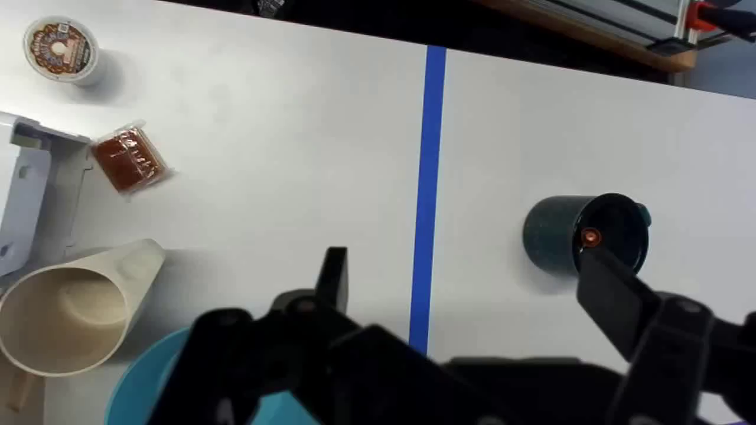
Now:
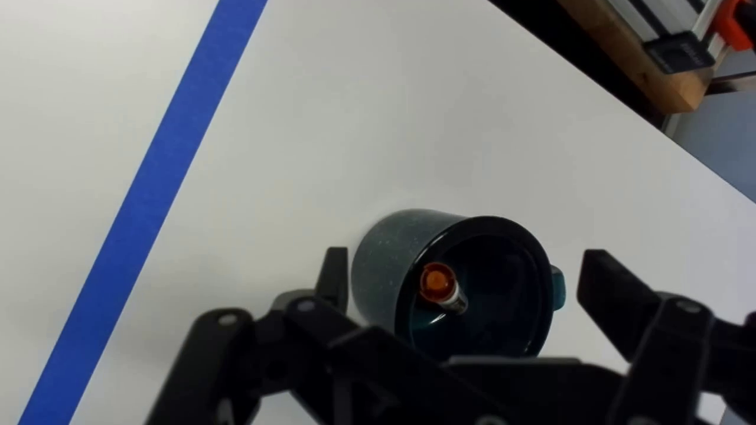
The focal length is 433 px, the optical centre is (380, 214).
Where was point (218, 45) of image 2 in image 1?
[427, 160]
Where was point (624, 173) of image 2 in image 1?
[660, 122]
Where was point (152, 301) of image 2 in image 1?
[439, 295]
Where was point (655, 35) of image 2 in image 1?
[652, 42]
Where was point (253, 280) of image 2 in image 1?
[479, 268]
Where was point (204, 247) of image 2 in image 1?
[452, 260]
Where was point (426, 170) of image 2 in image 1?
[543, 175]
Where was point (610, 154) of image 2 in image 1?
[647, 115]
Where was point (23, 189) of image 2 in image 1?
[374, 263]
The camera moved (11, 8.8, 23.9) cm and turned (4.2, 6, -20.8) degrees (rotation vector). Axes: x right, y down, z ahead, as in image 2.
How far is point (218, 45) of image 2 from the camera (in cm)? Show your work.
Match in image 1: (427, 160)
Lens distortion: small
Without the rotation = (427, 160) rotated by (-4.2, -6, 20.8) degrees = (393, 203)
Disparity in x = 393 - 218 = 175 px
Pixels from centre = 393 - 380 = 13 px
Depth = (focal length · move right - pixels from centre · move ahead) / disparity = (433 · 11 - 13 · 23.9) / 175 = (4763 - 310.7) / 175 = 4452.3 / 175 = 25.4 cm
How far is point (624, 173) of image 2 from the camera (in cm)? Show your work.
Match in image 1: (660, 122)
Lens distortion: small
Without the rotation = (660, 122) rotated by (-4.2, -6, 20.8) degrees = (607, 249)
Disparity in y = 249 - 173 = 76 px
Pixels from centre = 249 - 214 = 35 px
Depth = (focal length · move down - pixels from centre · move ahead) / disparity = (433 · 8.8 - 35 · 23.9) / 76 = (3810.4 - 836.5) / 76 = 2973.9 / 76 = 39.1 cm
